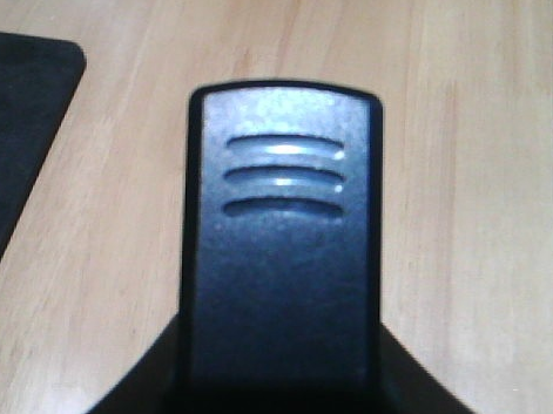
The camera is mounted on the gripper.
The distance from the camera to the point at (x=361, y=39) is 33.5 cm.
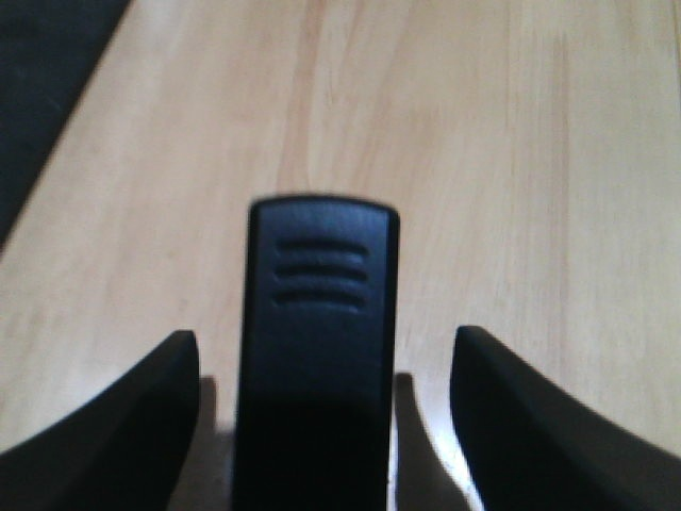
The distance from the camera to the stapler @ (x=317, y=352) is 10.0 cm.
